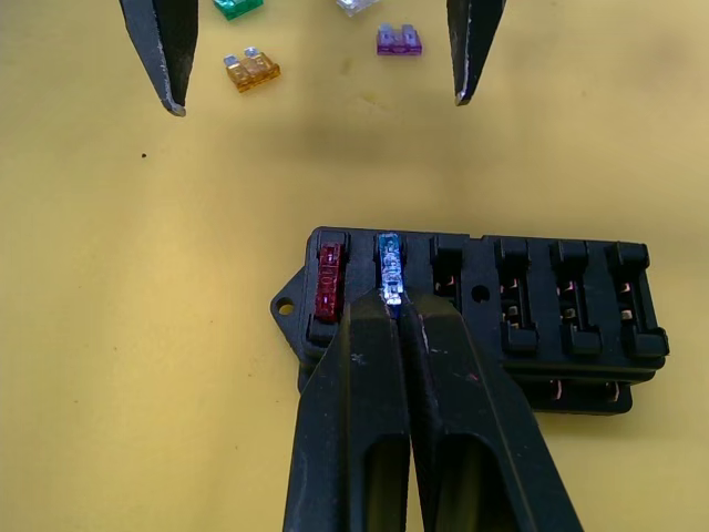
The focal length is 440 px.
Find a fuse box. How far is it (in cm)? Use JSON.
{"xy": [487, 315], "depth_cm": 11.3}
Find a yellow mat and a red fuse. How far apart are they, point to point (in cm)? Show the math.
Yellow mat: at (133, 331), depth: about 12.4 cm
Red fuse: at (329, 282), depth: about 11.0 cm
Gap in the image plane: about 5.9 cm
Depth gap = 12.4 - 11.0 = 1.4 cm
Total distance = sqrt(gap in the image plane^2 + depth gap^2) = sqrt(5.9^2 + 1.4^2) = 6.1 cm
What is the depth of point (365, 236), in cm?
12.0
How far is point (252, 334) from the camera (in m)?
0.125
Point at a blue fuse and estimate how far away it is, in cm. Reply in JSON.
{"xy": [388, 270], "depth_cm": 10.9}
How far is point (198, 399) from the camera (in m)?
0.117
